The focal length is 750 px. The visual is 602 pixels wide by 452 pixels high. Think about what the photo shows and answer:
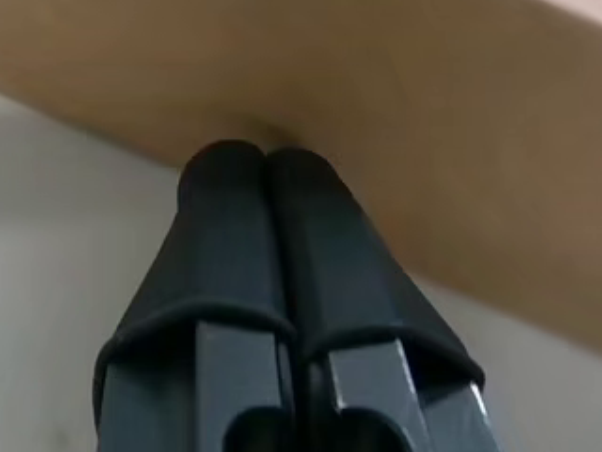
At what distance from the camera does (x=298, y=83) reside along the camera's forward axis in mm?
85

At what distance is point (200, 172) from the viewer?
0.269 ft

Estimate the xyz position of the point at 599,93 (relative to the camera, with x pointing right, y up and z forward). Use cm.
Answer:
(3.0, 1.4, 7.8)

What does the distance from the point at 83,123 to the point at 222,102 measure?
26 millimetres

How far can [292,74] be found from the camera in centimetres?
8.4

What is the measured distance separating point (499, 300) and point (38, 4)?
0.257 ft

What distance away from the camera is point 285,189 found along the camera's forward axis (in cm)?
7.7

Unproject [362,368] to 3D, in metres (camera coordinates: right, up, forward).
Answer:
(0.005, -0.011, 0.062)

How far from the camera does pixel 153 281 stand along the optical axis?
0.07m

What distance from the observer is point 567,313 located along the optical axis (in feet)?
0.38

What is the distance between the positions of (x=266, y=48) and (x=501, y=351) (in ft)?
0.20

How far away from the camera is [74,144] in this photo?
0.10 m

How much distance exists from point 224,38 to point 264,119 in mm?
13

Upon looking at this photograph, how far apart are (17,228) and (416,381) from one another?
0.06 metres

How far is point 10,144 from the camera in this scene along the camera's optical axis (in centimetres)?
10.1

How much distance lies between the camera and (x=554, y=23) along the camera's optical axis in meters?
0.07

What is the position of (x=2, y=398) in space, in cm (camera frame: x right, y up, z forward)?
(-3.6, -2.1, 8.7)
